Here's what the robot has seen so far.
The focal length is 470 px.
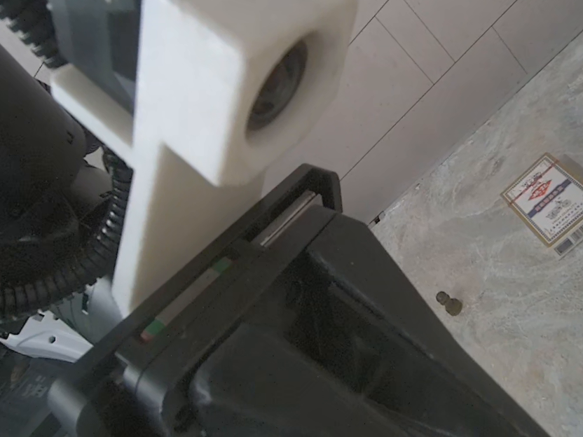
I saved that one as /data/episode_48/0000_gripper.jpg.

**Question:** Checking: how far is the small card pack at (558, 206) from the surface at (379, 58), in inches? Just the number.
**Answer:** 11.9

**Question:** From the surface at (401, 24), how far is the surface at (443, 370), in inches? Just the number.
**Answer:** 21.8

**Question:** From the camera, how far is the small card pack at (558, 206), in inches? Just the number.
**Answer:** 16.2

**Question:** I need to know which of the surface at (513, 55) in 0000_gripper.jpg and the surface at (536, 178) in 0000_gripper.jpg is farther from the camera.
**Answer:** surface at (513, 55) in 0000_gripper.jpg

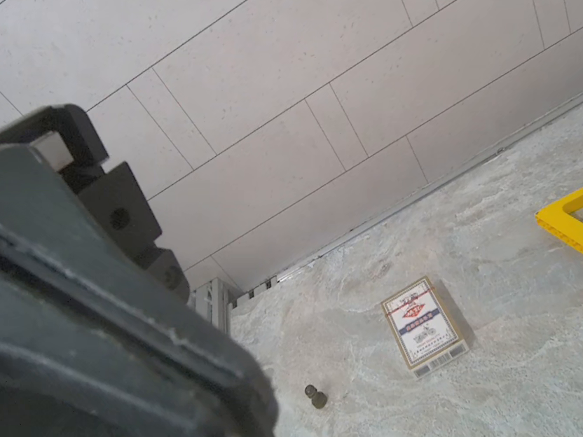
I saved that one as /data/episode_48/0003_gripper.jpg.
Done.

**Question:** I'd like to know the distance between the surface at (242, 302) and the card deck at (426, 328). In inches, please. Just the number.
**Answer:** 12.2

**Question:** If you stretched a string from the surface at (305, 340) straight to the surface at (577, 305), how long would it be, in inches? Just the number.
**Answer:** 11.8

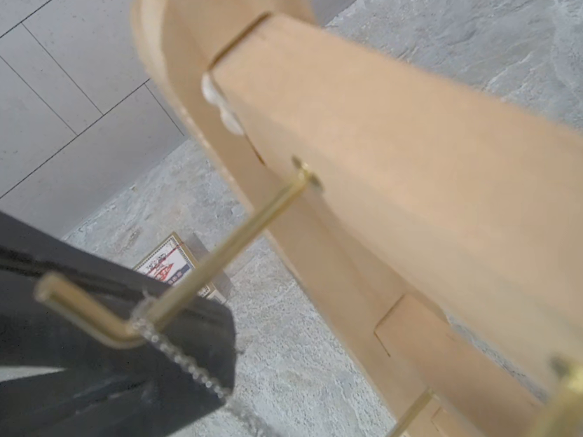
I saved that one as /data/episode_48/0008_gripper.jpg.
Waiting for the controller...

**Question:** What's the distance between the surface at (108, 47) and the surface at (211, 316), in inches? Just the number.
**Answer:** 20.8

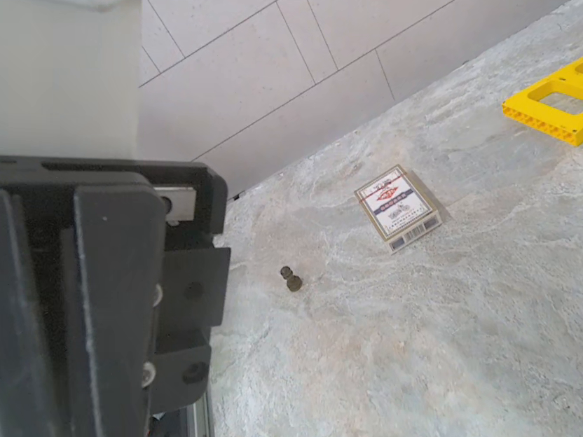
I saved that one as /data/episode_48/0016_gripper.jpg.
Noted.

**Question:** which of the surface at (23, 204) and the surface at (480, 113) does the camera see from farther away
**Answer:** surface at (480, 113)

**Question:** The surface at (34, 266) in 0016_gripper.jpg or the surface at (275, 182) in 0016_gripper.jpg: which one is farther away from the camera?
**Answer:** surface at (275, 182) in 0016_gripper.jpg

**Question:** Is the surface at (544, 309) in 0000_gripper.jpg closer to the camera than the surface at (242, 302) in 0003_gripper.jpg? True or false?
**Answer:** true

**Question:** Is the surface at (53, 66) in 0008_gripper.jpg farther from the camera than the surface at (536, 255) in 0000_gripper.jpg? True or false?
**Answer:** true

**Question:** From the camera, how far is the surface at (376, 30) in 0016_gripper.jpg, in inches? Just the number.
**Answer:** 25.9

